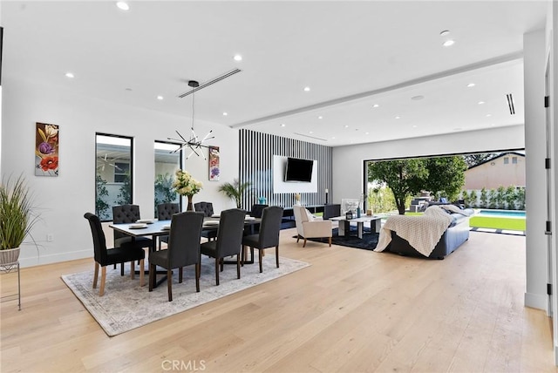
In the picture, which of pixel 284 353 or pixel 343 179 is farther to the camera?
pixel 343 179

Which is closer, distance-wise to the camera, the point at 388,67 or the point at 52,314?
the point at 52,314

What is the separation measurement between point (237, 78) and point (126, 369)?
3780mm

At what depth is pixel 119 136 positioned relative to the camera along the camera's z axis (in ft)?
18.3

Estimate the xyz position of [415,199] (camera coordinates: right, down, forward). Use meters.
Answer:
(6.53, 0.61, 13.03)

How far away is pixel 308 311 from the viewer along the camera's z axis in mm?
2807

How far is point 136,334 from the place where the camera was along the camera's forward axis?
2.38 meters

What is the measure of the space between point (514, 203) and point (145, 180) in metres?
15.2

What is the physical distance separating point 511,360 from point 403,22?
310cm

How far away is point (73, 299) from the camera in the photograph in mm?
3129

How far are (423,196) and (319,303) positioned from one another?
11915 millimetres

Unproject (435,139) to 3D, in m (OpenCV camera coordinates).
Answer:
(4.98, -1.48, 8.66)

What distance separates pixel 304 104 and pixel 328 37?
101 inches

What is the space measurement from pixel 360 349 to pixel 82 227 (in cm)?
512

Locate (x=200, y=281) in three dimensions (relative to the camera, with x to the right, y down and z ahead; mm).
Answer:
(-1069, 1296, 3730)

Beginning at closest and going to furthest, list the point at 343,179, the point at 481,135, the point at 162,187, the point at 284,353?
the point at 284,353 < the point at 162,187 < the point at 481,135 < the point at 343,179

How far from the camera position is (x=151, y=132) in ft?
19.4

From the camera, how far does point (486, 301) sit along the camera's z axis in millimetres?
3033

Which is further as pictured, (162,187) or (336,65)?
(162,187)

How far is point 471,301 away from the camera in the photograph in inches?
120

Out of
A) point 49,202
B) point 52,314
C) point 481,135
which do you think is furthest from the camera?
point 481,135

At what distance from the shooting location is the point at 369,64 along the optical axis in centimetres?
375

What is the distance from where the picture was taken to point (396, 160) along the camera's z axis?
11.2 metres
